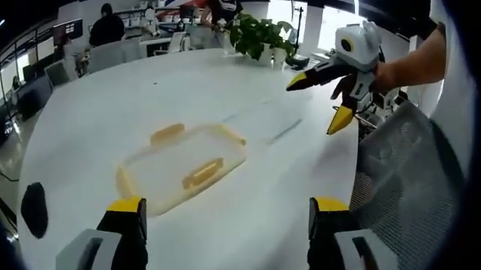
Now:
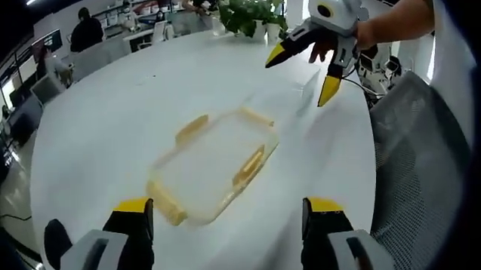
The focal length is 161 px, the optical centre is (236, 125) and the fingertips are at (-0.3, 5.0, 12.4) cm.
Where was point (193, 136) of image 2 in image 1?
[168, 141]
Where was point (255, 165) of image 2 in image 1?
[209, 174]
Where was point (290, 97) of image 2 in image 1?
[274, 121]
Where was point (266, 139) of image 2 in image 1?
[232, 154]
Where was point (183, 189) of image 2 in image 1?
[145, 184]
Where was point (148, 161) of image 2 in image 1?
[125, 155]
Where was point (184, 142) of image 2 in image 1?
[159, 145]
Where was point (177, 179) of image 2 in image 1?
[142, 175]
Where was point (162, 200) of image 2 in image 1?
[126, 189]
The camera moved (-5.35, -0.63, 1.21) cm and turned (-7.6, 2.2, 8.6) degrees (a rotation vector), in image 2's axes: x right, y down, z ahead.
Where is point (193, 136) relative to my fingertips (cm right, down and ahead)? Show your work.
In image 1: (168, 141)
Lens distortion: too large to triangulate
Depth ≈ 24.5 cm
Right of the camera ≈ -6.7 cm
Down from the camera ≈ 1.7 cm
From the fingertips = (right, down, depth) − fingertips = (-6.7, 1.7, 24.5) − (-0.3, 5.0, 12.4) = (-6.4, -3.3, 12.1) cm
Between the fingers? no
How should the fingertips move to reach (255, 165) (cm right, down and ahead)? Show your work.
In image 1: (209, 174)
Lens distortion: small
With the camera's turn undone = (209, 174) rotated by (7.6, -2.2, -8.6) degrees = (209, 156)
Shift in x = 209 − 255 = -46 px
Pixels from centre = 209 − 236 = -27 px
Depth = (focal length × move right − pixels from centre × move ahead) / shift = (161 × (-5.35) − (-27) × 1.21) / (-46) = (-861.35 − (-32.67)) / (-46) = -828.68 / (-46) = 18.0 cm
Right of the camera = (x − centre x) × depth / focal length = (255 − 236) × 18.0 / 161 = 2.1 cm
Down from the camera = (y − centre y) × depth / focal length = (165 − 125) × 18.0 / 161 = 4.5 cm
From the fingertips = (right, down, depth) − fingertips = (2.1, 4.5, 18.0) − (-0.3, 5.0, 12.4) = (2.4, -0.5, 5.6) cm
Between the fingers? no
